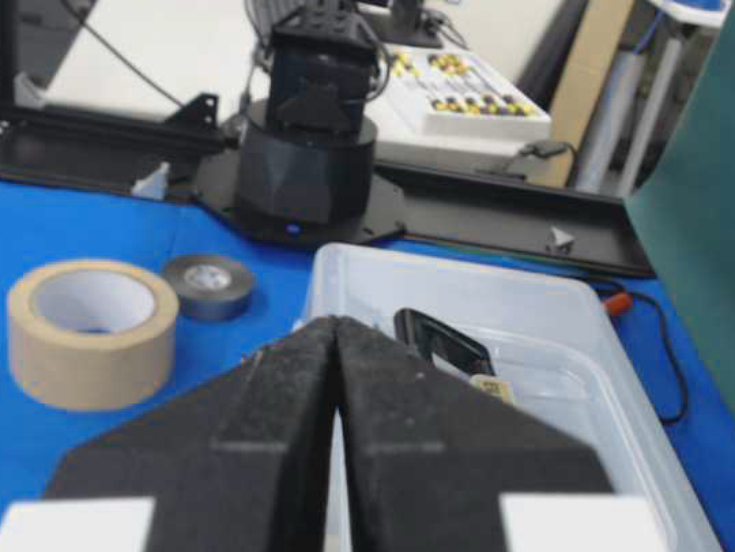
Measured from the camera, the spot at pixel (192, 507) is 7.9 centimetres away.
The additional distance from the camera to the spot at pixel (493, 191), beyond the spot at pixel (443, 438), is 86.5 centimetres.
Relative to the camera, the spot at pixel (477, 468) sits at a depth of 8.4 centimetres.
When the spot at pixel (364, 53) and the spot at pixel (591, 428) are compared by camera distance, the farther is the spot at pixel (364, 53).
In camera coordinates, the spot at pixel (470, 530) has a depth of 7.7 centimetres.
The spot at pixel (364, 53) lies at a distance from the spot at pixel (470, 530) of about 65.6 centimetres.
